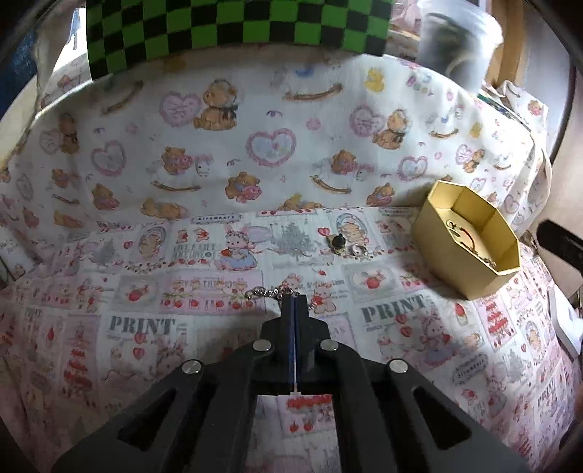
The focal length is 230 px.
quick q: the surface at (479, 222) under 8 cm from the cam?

no

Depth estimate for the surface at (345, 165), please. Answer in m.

0.176 m

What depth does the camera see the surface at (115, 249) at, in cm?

15.6 cm

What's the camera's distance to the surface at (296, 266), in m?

0.162 m

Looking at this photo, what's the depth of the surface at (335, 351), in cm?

7.5 cm

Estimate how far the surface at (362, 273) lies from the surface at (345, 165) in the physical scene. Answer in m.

0.088 m

